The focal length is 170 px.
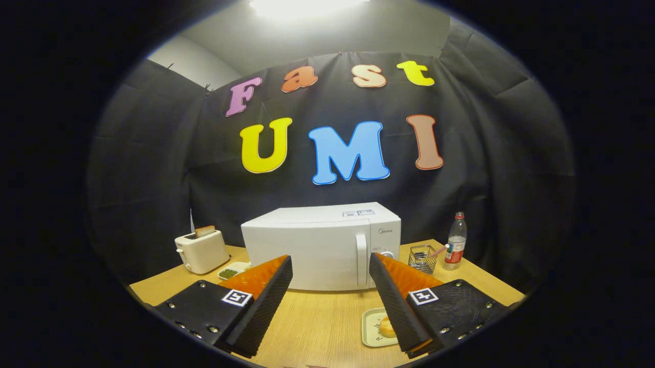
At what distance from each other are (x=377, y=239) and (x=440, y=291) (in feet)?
0.98

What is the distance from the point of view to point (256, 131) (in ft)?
2.58

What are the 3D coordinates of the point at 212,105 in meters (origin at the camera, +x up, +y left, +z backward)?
(0.753, 0.917, -0.867)

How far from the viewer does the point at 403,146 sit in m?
0.67

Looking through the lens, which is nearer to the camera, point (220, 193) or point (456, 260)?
point (456, 260)

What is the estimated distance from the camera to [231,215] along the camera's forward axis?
2.593 ft

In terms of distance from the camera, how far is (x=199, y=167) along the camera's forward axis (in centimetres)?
82.1

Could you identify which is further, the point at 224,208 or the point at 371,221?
the point at 224,208

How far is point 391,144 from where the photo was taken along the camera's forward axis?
2.237 feet

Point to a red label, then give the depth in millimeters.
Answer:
[455,242], 371 millimeters

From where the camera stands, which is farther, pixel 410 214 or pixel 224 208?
pixel 224 208

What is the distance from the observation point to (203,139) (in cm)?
83.5

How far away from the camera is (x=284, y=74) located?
80.6 cm

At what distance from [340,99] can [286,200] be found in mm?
629

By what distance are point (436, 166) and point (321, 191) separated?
53.5 centimetres

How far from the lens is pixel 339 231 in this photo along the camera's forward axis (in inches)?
14.07

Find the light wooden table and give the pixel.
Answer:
(327, 317)

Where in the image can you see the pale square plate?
(372, 327)

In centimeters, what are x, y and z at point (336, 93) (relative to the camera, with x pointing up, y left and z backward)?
(58.2, -2.7, -73.5)

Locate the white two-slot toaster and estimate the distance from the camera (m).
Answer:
[201,250], 0.436 m

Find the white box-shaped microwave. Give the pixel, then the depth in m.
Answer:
[312,245], 0.365 m

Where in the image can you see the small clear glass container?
(423, 258)

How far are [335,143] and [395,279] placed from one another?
703mm
